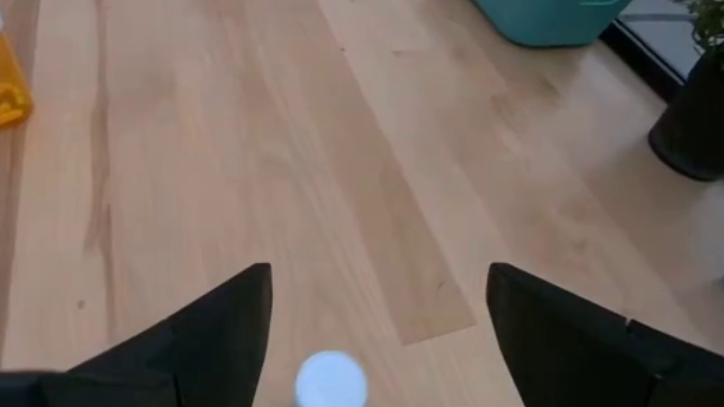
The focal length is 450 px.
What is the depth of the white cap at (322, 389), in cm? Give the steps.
Actual size ≈ 2.6 cm
Opposite edges: (295, 389), (367, 389)
Apparent size = 367 − 295 = 72 px
Depth = focal length × actual size / apparent size = 450 × 2.6 / 72 = 16.2 cm
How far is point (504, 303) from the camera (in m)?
0.097
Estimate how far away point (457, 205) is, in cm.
30.5
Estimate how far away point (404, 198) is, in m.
0.300
